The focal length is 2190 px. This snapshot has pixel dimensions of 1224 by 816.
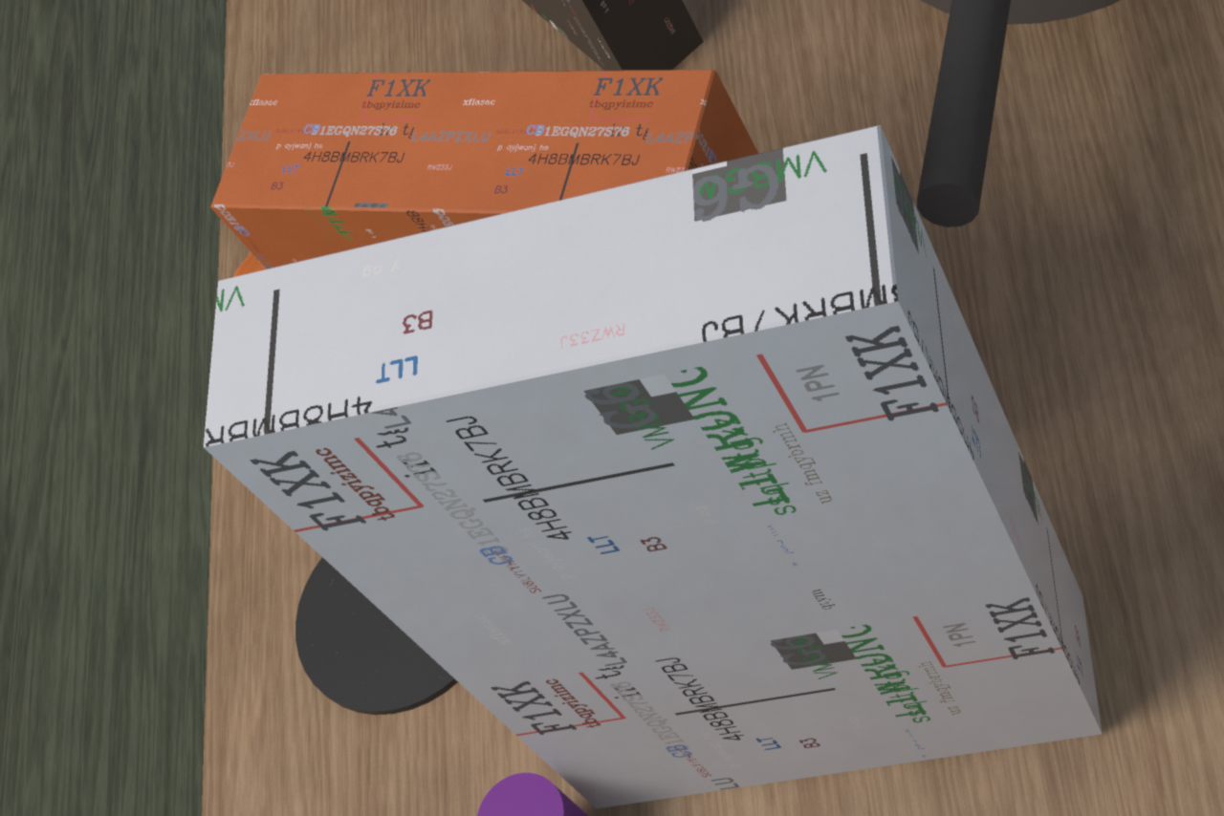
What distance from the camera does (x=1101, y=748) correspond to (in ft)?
2.522

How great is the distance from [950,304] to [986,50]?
20.8 centimetres

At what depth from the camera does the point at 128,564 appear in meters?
1.603

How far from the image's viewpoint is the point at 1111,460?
2.692 ft

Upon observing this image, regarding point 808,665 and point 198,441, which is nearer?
point 808,665

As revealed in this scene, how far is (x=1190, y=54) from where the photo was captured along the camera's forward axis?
0.895 meters

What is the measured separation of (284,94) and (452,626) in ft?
0.663

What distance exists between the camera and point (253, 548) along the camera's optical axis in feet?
3.093

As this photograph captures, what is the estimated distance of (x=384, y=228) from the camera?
2.388 ft

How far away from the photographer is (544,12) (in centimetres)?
101.9

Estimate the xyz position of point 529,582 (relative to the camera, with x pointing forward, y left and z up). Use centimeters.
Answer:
(65.8, 2.5, -5.2)

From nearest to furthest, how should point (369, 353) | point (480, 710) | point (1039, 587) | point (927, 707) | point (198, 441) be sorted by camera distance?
point (369, 353) < point (1039, 587) < point (927, 707) < point (480, 710) < point (198, 441)

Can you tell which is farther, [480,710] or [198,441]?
[198,441]

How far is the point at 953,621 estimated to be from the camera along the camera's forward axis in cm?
68.8

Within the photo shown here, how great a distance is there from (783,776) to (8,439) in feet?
2.761

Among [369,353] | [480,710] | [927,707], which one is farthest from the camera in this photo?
[480,710]

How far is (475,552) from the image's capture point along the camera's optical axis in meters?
0.641

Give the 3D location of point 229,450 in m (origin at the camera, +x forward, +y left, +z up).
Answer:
(0.587, 0.103, -0.011)

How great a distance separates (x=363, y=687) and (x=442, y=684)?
0.035 m

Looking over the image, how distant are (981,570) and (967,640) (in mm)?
50

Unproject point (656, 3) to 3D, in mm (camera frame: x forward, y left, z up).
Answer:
(957, -19, 177)

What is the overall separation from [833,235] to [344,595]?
41.8 cm
